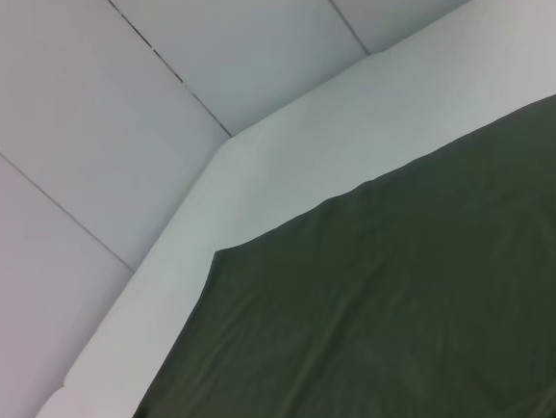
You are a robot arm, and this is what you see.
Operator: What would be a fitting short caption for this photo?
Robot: Dark green fabric on a white surface
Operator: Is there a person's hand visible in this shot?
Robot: No, there is no hand in view.
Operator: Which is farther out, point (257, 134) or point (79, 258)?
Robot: point (257, 134)
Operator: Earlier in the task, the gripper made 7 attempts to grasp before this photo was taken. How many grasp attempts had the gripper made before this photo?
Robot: 7 attempts
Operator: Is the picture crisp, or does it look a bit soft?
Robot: A bit soft
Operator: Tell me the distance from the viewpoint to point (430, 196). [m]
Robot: 0.541 metres
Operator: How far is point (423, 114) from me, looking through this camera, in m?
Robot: 0.681 metres
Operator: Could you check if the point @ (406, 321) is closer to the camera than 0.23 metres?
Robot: no
